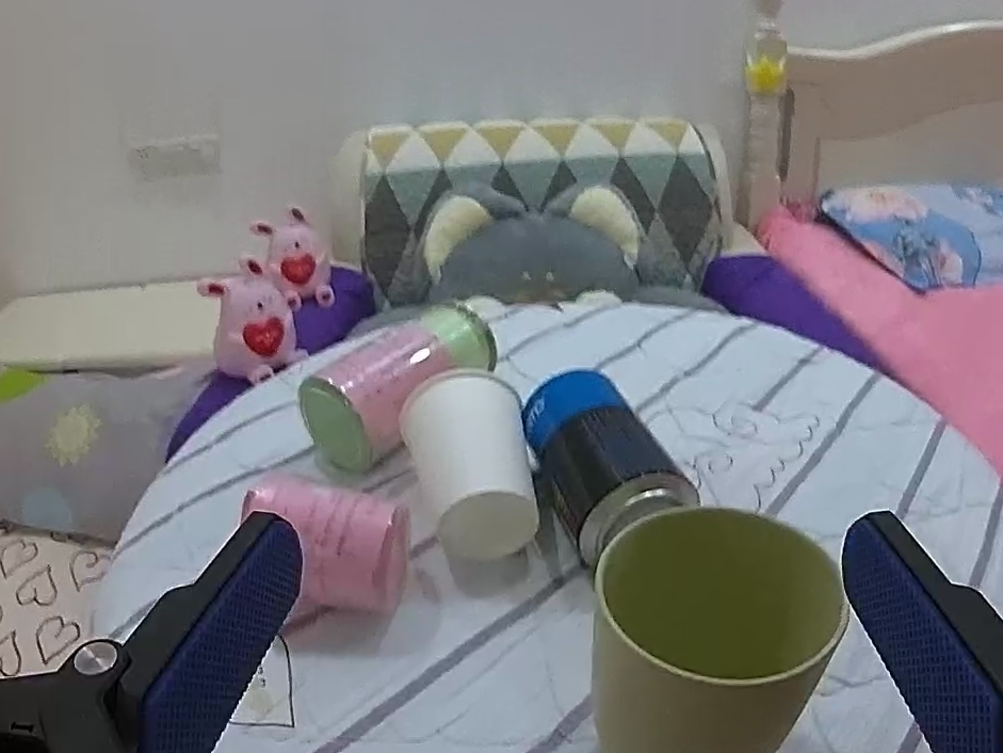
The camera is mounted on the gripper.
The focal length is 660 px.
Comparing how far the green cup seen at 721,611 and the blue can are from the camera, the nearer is the green cup.
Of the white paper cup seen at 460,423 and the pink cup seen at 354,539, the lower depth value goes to the pink cup.
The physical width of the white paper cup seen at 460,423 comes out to 6 cm.
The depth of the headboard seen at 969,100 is 128 cm.
